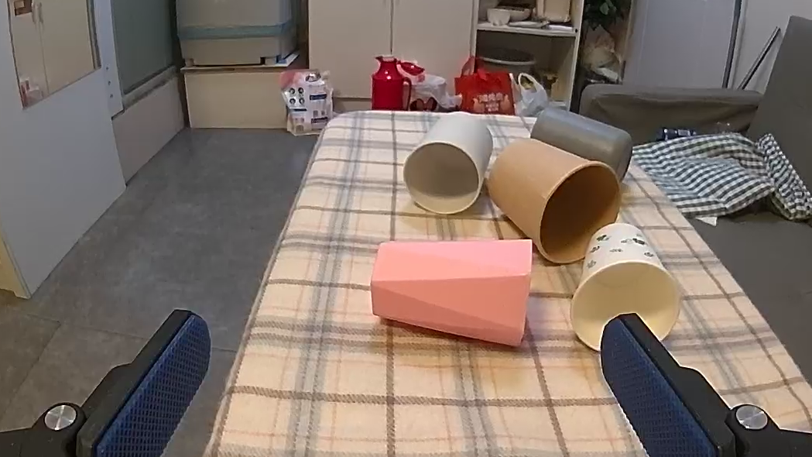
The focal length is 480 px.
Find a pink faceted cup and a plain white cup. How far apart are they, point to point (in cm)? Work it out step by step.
Pink faceted cup: pixel (451, 291), depth ≈ 27.1 cm
Plain white cup: pixel (450, 162), depth ≈ 42.1 cm
Offset across the image ≈ 8.2 cm
Depth offset = 42.1 - 27.1 = 15.0 cm
Distance = √(offset across the image² + depth offset²) = √(8.2² + 15.0²) = 17.1 cm
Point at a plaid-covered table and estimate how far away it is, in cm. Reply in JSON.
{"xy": [407, 448], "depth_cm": 21.9}
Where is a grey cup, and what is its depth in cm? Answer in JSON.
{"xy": [581, 140], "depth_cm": 47.0}
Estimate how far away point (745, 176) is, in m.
0.824
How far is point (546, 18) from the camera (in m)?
1.994
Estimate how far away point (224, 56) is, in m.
1.839
